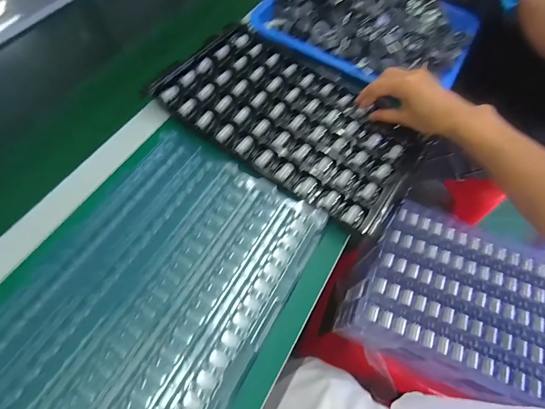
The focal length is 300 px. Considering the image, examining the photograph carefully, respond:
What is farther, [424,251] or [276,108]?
[424,251]

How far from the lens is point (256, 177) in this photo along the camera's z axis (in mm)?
374

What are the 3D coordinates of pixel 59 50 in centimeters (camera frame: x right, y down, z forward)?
(-45.7, -32.9, 64.8)

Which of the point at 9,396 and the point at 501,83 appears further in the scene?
the point at 501,83

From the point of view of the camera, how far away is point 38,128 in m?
0.664

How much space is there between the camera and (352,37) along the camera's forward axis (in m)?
0.453

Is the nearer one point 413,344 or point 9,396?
point 9,396

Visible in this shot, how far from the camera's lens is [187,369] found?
11.01 inches

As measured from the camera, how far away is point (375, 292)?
44.4 cm

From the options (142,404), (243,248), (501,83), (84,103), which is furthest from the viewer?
(84,103)

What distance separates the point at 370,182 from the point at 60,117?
2.325 ft

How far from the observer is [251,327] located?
30.1 cm

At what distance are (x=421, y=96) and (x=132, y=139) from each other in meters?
0.367

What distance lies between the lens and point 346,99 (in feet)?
1.427

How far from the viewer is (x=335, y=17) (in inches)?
18.20

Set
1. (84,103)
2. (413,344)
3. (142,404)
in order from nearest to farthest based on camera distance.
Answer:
(142,404)
(413,344)
(84,103)

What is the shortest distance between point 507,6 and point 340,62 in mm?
269

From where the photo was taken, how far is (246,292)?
31.4 cm

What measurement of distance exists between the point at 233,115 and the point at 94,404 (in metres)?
0.348

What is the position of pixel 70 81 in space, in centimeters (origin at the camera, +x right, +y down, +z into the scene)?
(-46.1, -28.1, 69.0)

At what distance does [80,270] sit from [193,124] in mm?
216

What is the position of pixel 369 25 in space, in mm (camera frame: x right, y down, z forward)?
(146, -268, 453)

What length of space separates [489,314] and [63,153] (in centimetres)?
90.6
